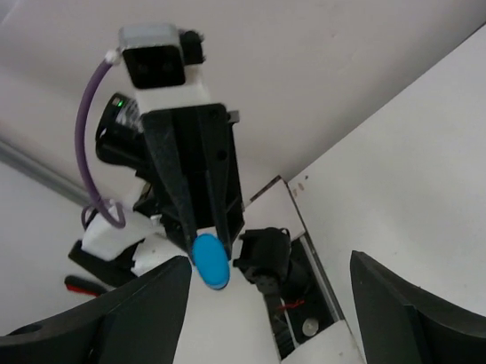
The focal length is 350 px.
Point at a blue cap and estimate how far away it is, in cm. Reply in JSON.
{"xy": [208, 252], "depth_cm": 17.3}
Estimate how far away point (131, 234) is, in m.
0.492
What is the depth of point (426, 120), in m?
0.645
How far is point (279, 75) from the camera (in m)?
0.706
